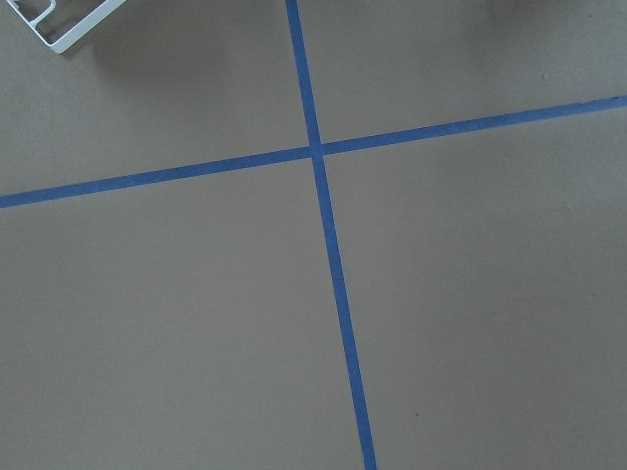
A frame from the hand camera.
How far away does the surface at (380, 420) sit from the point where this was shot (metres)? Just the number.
0.391

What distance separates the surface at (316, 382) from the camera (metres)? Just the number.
0.392

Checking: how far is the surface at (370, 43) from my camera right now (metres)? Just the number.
0.413

